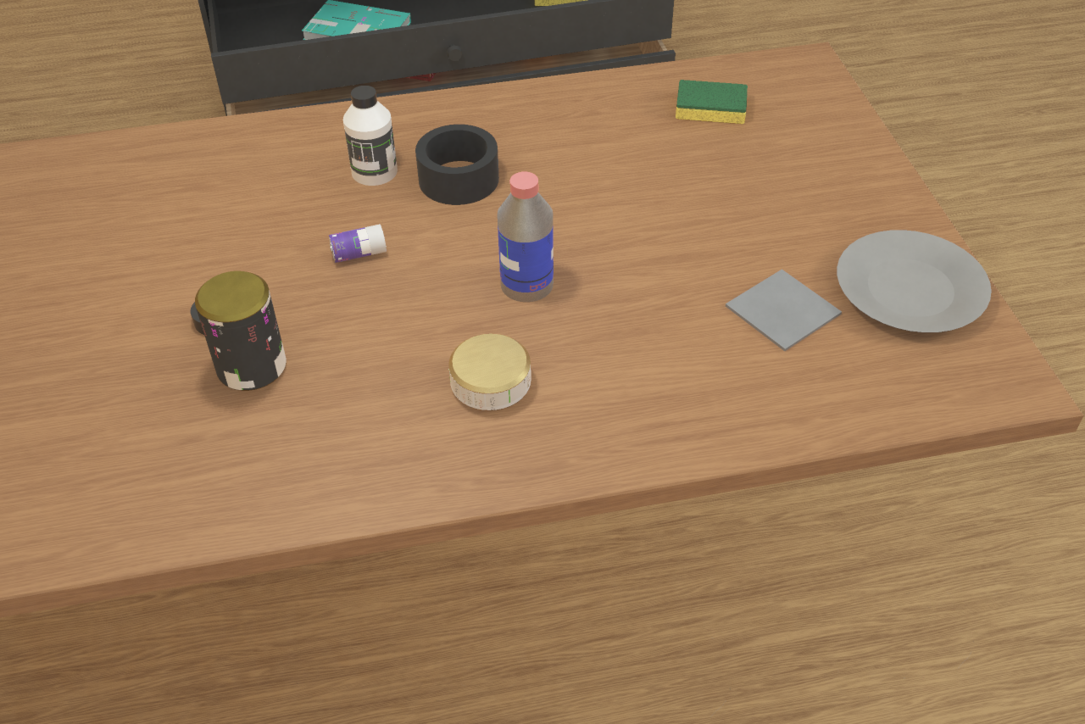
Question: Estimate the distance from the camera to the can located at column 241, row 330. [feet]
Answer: It's 3.9 feet away.

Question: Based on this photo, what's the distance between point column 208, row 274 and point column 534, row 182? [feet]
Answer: Looks like 1.3 feet.

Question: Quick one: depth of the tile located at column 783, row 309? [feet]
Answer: Roughly 4.3 feet from the viewpoint.

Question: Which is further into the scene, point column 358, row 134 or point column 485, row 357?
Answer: I'd go with point column 358, row 134.

